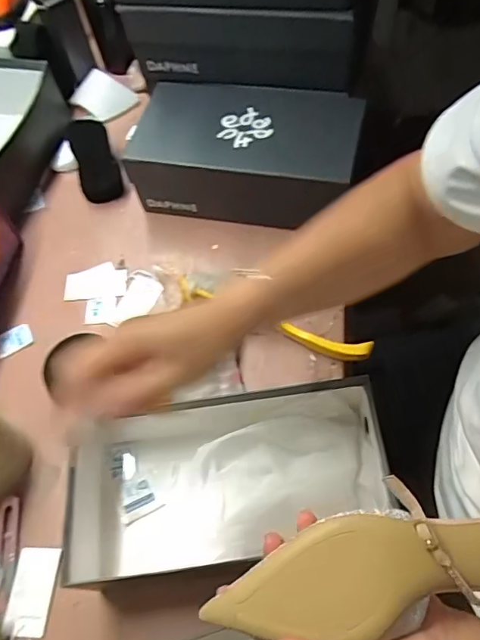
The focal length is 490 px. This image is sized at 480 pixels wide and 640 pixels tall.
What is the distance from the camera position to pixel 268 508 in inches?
17.77

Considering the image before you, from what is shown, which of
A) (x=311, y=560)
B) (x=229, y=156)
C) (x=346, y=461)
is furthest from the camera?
(x=229, y=156)

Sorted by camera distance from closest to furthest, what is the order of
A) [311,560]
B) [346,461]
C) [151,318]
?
[311,560] < [151,318] < [346,461]

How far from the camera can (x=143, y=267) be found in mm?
681

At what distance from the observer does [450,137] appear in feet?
1.109

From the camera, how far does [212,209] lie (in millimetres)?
690

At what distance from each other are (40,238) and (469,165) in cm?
58.2

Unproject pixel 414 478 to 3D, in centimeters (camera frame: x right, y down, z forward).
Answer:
(17.9, 16.3, 47.9)

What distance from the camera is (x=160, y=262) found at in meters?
0.689

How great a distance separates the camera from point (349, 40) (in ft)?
2.090

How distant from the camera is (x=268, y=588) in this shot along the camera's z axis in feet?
0.940

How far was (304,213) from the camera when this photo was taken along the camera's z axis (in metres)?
0.647

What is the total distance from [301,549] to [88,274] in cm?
49.6

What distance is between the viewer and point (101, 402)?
0.305 meters

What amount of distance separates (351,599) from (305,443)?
0.782ft

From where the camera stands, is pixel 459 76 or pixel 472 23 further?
pixel 459 76

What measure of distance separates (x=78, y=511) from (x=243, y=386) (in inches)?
8.76

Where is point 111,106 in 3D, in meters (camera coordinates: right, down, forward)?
(-0.215, -0.357, 0.881)

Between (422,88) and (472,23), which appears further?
(422,88)

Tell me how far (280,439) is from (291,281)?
0.211 metres

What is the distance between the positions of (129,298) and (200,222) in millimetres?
152

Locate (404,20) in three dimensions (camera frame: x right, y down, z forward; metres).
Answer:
(0.327, -0.585, 1.012)

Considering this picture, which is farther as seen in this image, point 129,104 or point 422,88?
point 422,88
